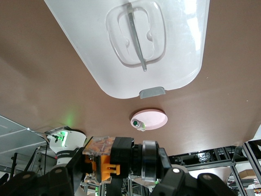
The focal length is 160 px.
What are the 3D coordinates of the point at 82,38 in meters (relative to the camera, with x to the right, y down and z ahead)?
(-0.086, -0.107, 0.275)

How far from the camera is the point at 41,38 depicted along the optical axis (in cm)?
43.3

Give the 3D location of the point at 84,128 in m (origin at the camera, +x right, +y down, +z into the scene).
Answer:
(-0.255, 0.151, 0.847)

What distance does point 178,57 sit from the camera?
12.44 inches

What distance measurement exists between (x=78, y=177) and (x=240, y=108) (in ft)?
2.780

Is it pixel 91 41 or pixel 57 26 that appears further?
pixel 57 26

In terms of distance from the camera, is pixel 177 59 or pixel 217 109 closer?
pixel 177 59

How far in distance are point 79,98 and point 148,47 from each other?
43.7 cm

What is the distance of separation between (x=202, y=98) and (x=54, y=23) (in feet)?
1.984

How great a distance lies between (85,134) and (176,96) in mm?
554

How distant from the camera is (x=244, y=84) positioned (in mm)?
620

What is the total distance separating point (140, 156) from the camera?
0.439ft

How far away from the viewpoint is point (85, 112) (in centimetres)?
72.5

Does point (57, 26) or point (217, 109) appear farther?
point (217, 109)

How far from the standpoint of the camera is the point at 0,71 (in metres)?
0.518

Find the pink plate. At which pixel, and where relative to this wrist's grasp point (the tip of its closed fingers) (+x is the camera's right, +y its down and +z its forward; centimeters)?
(148,119), offset (9.5, 3.3, 61.7)

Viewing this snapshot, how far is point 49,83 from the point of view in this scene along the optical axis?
571 mm

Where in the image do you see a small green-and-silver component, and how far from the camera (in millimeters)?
(138, 122), 793 millimeters

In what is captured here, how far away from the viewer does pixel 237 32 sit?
17.30 inches
